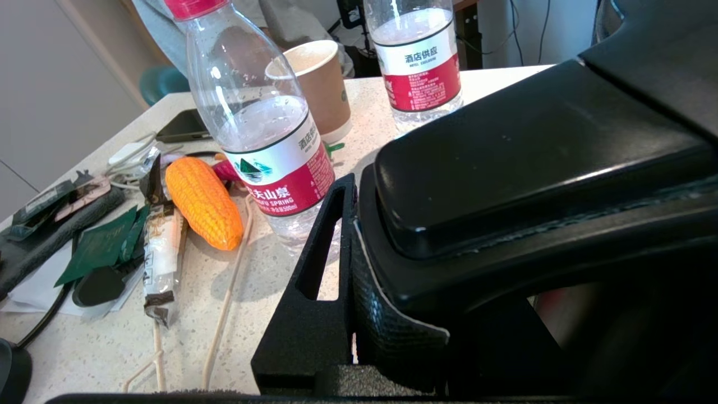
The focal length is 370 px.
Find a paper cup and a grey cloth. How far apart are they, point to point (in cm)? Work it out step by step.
Paper cup: pixel (312, 58), depth ~ 39.6 cm
Grey cloth: pixel (293, 24), depth ~ 78.3 cm
Difference in the image plane ~ 25.0 cm
Depth difference = 78.3 - 39.6 = 38.7 cm
Straight-line distance = sqrt(difference in the image plane**2 + depth difference**2) = sqrt(25.0**2 + 38.7**2) = 46.1 cm
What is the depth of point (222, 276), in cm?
31.7
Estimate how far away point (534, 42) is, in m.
1.455
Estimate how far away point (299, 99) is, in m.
0.226
